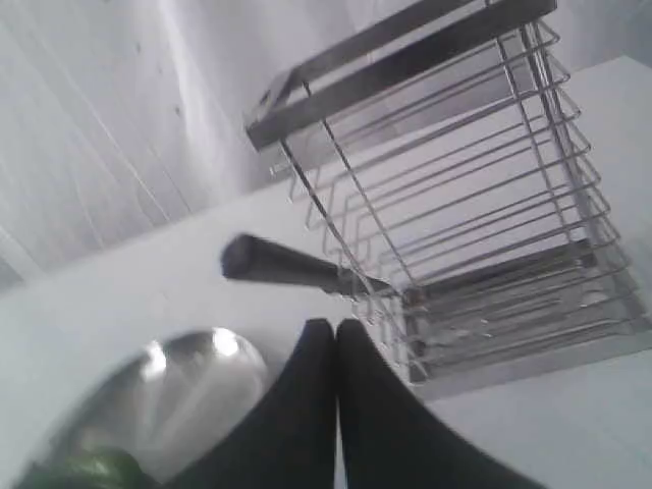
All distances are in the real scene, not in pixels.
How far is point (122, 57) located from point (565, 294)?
688mm

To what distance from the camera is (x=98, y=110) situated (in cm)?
80.7

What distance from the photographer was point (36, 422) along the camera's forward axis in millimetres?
540

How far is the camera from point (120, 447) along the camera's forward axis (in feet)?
1.43

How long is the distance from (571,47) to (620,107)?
0.19 m

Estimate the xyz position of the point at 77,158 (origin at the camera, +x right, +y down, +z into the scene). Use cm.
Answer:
(-41.6, -10.5, 85.4)

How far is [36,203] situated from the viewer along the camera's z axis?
0.91 meters

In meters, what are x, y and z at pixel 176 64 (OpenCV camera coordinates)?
(-0.222, -0.234, 0.759)

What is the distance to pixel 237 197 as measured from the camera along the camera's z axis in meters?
0.87

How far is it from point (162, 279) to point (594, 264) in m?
0.54

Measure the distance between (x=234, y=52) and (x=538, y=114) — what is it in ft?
1.41

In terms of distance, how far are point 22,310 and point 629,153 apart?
0.92m

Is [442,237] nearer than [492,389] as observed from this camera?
No

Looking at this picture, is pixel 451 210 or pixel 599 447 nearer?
pixel 599 447

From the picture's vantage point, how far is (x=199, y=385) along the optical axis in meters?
0.46

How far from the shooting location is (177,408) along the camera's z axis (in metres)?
0.45

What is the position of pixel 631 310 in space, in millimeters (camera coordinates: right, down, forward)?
(198, 58, 327)

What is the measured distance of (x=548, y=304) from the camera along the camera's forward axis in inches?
14.30

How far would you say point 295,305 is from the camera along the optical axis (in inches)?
19.79

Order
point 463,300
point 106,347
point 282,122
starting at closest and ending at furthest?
1. point 282,122
2. point 463,300
3. point 106,347

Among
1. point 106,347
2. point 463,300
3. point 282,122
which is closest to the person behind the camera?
point 282,122

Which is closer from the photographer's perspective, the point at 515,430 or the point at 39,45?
the point at 515,430

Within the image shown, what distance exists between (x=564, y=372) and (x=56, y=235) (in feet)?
2.97
